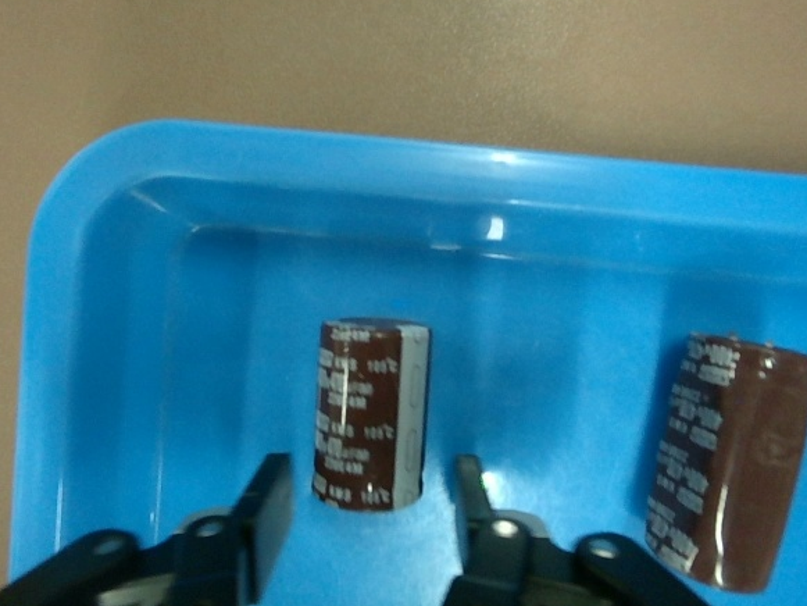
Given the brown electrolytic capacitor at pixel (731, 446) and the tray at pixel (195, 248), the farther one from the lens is the tray.
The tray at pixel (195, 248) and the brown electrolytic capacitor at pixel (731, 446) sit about 6 inches from each other.
